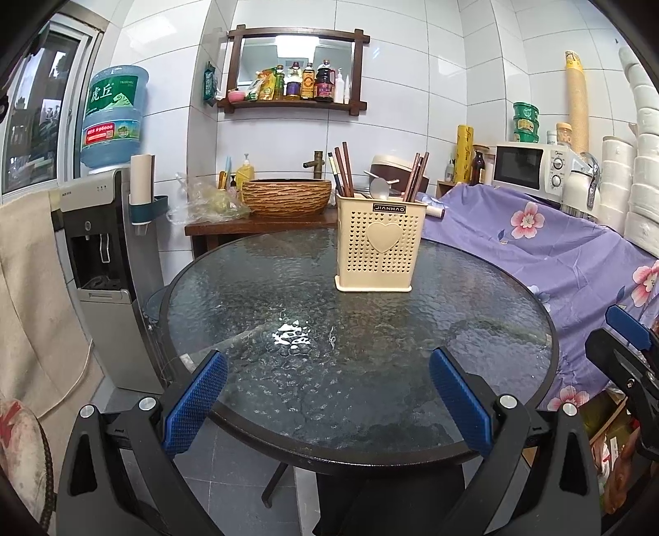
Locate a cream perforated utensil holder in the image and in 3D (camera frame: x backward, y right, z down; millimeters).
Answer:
(378,243), at (-391, 78, -53)

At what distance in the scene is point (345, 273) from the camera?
1.356 ft

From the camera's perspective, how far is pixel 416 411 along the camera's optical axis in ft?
0.68

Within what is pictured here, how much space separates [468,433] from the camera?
0.217ft

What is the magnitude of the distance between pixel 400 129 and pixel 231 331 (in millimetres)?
1400

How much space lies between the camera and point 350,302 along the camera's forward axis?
39.5 centimetres

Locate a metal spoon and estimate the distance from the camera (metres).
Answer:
(379,188), 0.383 metres

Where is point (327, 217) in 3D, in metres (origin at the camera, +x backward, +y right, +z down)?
(-1.001, -0.006, -0.242)

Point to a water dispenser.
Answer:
[103,264]

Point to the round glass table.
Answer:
[288,297]

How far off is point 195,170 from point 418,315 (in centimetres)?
101.0

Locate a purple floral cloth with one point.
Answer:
[547, 247]

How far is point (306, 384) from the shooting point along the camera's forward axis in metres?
0.24

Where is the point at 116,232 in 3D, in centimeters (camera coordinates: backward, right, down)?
(-59.4, -68.7, -14.5)

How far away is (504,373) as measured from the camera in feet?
0.80

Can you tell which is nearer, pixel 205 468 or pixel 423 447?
pixel 423 447

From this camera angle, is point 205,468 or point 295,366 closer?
point 295,366

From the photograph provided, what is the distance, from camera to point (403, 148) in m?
1.27

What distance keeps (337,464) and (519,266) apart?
0.84 m

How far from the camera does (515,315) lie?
0.37m

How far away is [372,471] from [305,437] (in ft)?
0.21

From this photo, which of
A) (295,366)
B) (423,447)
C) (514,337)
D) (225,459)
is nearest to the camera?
(423,447)
